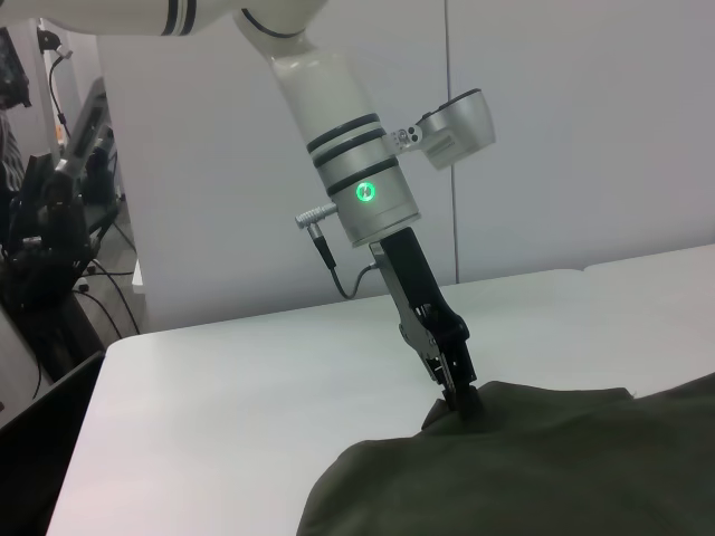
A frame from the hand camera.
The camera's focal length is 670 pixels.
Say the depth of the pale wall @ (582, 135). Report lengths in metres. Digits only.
0.885
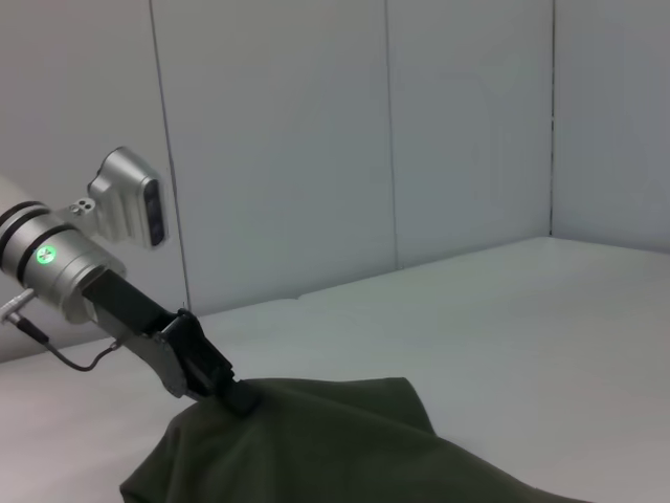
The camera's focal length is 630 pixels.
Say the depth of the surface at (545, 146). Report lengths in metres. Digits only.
1.278
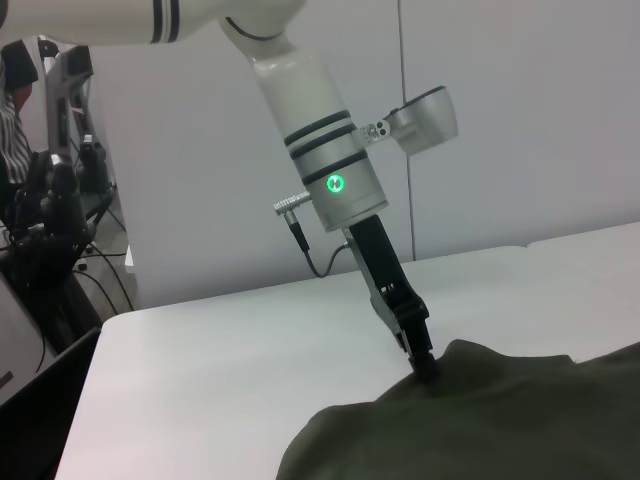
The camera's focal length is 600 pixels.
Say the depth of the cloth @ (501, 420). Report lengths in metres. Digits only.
0.476
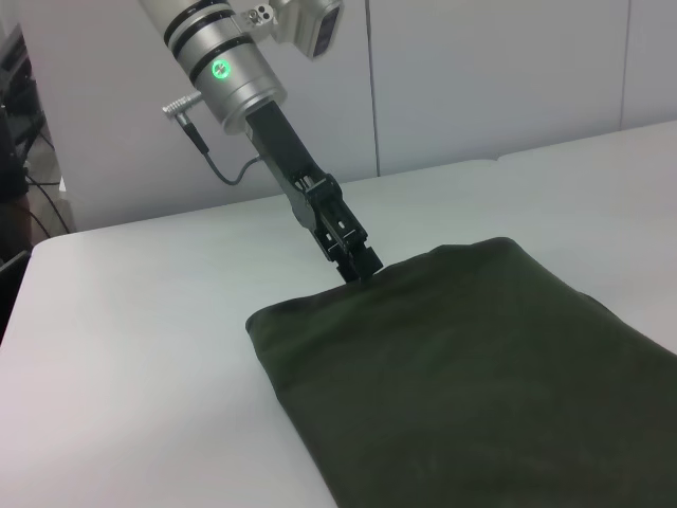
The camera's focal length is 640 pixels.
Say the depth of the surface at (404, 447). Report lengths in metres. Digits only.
0.367
